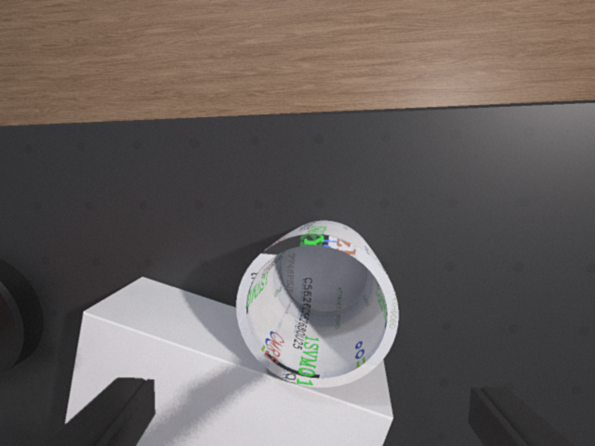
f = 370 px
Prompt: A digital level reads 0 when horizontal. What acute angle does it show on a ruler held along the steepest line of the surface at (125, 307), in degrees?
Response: 90

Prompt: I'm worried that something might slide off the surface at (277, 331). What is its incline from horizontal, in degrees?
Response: 85

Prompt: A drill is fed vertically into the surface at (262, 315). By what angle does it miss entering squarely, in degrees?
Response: 86

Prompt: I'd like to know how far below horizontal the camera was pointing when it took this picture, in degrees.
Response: 77

